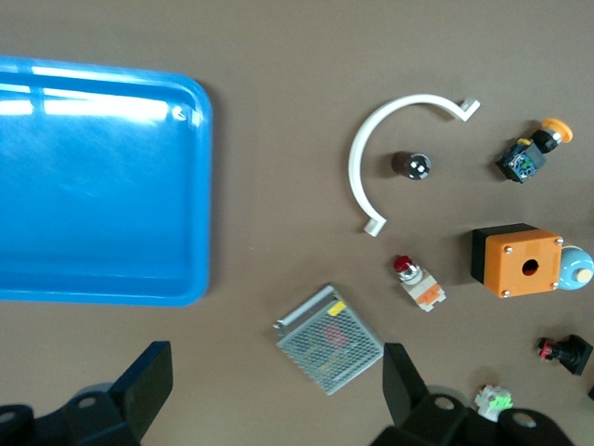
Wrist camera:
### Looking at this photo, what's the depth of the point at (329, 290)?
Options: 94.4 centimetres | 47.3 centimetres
47.3 centimetres

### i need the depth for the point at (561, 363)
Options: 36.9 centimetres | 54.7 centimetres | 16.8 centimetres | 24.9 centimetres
54.7 centimetres

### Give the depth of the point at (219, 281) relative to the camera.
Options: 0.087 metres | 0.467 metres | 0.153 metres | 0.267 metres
0.467 metres

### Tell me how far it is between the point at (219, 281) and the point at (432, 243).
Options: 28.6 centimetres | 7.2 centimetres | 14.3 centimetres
28.6 centimetres

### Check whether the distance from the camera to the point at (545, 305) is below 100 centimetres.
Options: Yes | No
Yes

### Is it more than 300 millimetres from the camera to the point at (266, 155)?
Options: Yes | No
Yes

